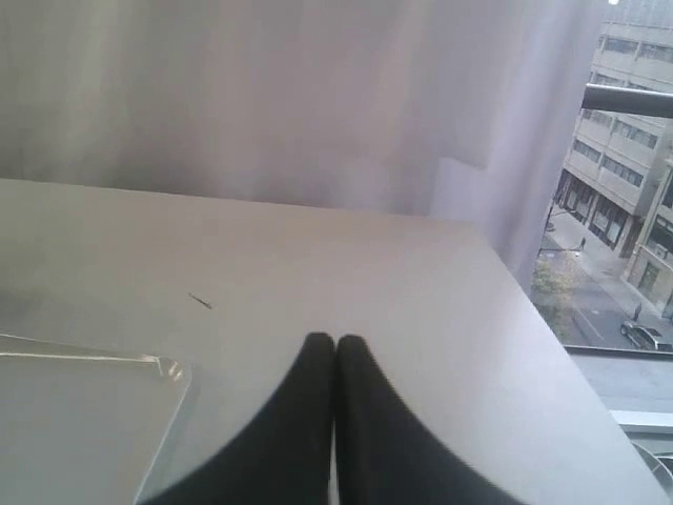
Please tell me the depth of the point at (434, 59) as seen from the camera. (Unit: m)
0.69 meters.
From this vantage point, how far off is the point at (597, 96)? (Unit: m)
1.18 meters.
distance camera the point at (542, 410)
(Unit: m)
0.40 meters.
Say whether the point at (640, 390) sits closer to the lens than the point at (64, 279) does. Reply YES or NO.
NO.
Could you tell me how far apart the point at (64, 279) and the point at (434, 59) really are? (Unit: m)
0.52 meters.
please estimate depth for the point at (486, 428)
(Unit: m)
0.38 meters.
So how far away from us is the point at (369, 420) in this picture? (Unit: m)
0.08 meters.
